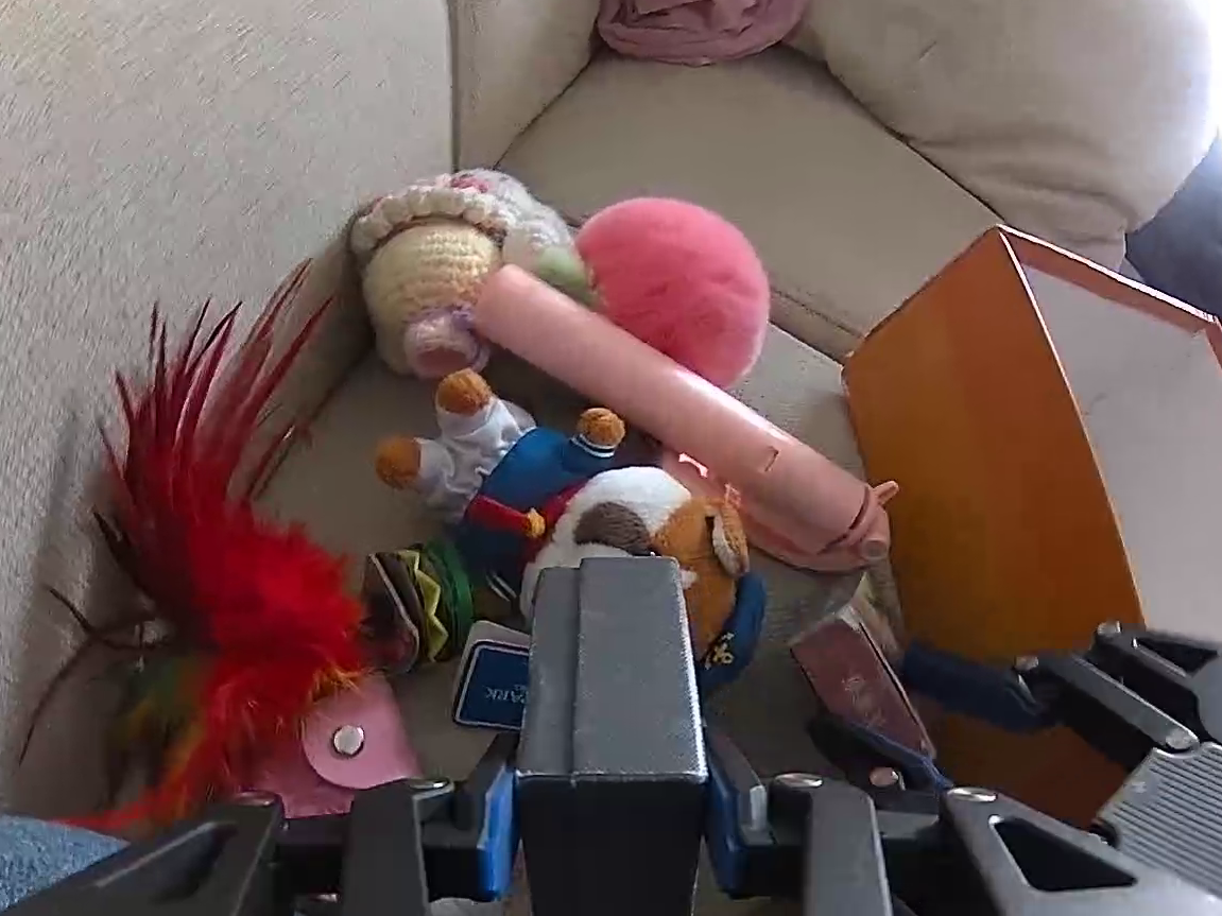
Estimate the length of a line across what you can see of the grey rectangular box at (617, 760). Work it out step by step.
Physical size ≈ 2.8 cm
Endpoints: (515, 764), (705, 757)
Apparent size = √((705 - 515)² + (764 - 757)²) = 190 px
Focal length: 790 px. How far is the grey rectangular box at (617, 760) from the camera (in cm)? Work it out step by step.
Depth = focal length × physical size / apparent size = 790 × 2.8 / 190 = 11.6 cm
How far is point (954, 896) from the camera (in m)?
0.079
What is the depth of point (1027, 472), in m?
0.257
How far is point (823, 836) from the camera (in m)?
0.086
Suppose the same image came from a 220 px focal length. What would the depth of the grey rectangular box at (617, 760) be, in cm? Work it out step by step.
Depth = focal length × physical size / apparent size = 220 × 2.8 / 190 = 3.2 cm
